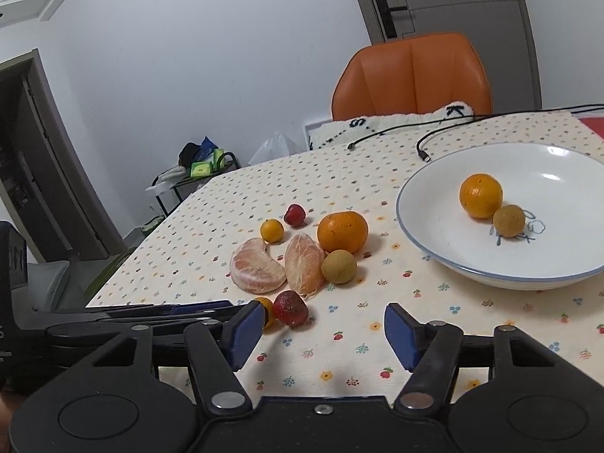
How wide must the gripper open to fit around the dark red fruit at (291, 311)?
about 2.6cm
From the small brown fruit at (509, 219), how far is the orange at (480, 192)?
about 3.5cm
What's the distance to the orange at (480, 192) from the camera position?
about 24.0cm
